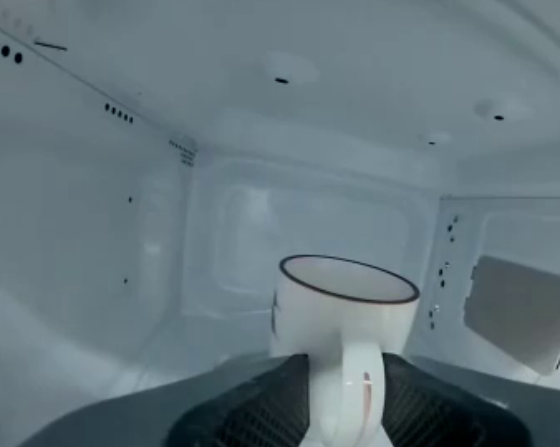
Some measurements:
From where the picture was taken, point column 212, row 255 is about 26cm away.
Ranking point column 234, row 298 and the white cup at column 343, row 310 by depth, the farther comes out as point column 234, row 298.
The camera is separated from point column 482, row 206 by 19cm.
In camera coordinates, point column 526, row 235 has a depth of 13cm.
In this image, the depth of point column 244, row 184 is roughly 26cm.
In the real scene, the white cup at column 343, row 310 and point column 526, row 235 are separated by 17cm, point to point.
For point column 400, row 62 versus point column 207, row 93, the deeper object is point column 207, row 93.
